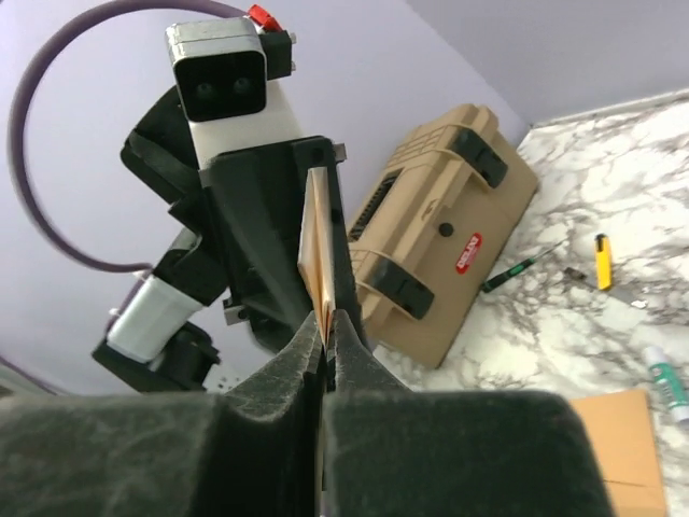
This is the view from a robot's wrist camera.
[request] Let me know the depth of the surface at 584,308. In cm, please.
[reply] Approx. 55.1 cm.
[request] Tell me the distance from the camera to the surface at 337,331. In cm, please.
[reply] Approx. 11.7 cm.
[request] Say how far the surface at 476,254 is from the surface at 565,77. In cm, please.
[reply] Approx. 38.3 cm.
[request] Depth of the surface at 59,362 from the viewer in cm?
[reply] Approx. 80.9 cm.
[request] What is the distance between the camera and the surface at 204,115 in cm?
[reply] Approx. 22.1 cm.
